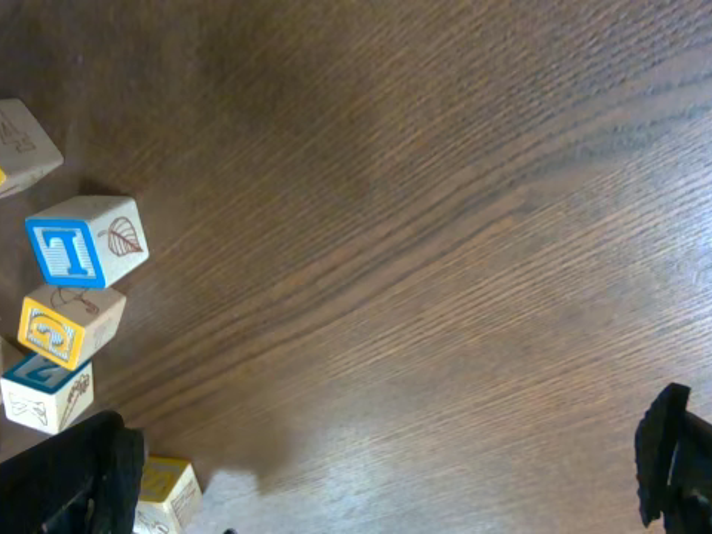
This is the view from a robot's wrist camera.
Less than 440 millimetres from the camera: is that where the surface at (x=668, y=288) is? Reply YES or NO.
YES
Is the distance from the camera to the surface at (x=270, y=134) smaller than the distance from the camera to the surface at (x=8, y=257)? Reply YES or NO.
YES
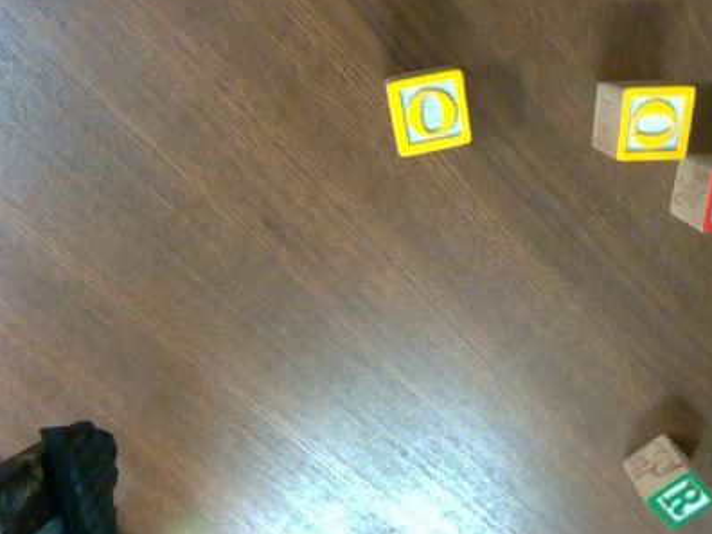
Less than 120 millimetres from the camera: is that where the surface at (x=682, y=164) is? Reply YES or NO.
NO
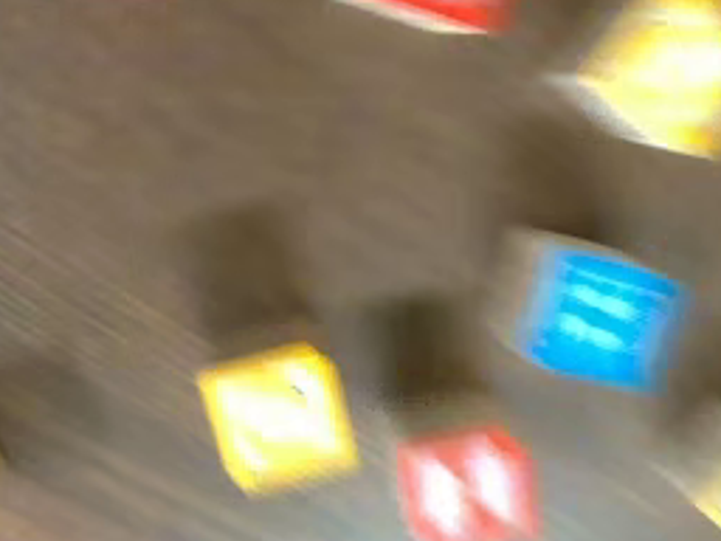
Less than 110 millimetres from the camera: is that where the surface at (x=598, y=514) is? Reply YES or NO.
NO
